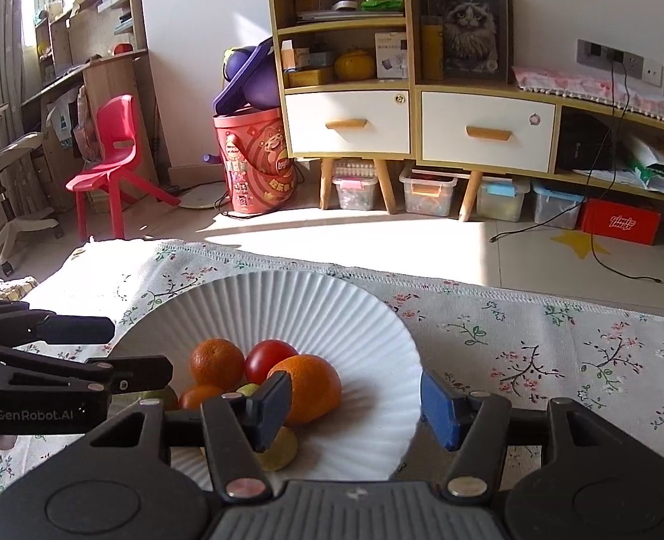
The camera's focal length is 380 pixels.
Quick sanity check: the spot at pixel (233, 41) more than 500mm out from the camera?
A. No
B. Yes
B
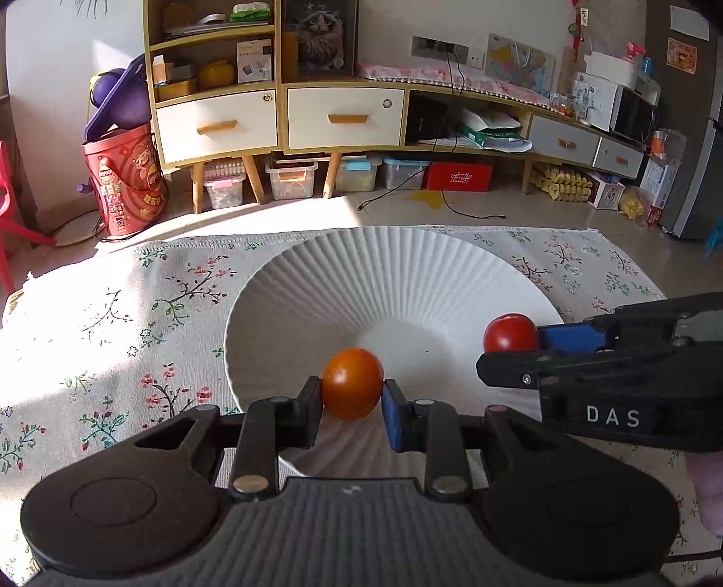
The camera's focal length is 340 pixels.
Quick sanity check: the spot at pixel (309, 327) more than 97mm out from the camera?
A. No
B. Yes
B
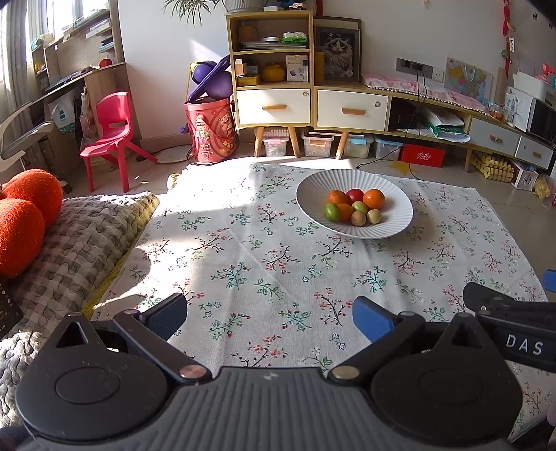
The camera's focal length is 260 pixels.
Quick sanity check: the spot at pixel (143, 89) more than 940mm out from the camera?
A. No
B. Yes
B
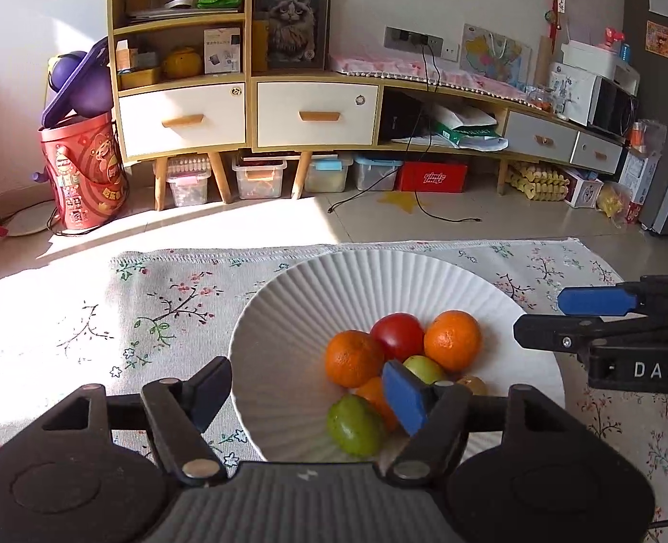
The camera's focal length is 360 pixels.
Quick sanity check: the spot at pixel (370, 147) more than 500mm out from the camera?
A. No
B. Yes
B
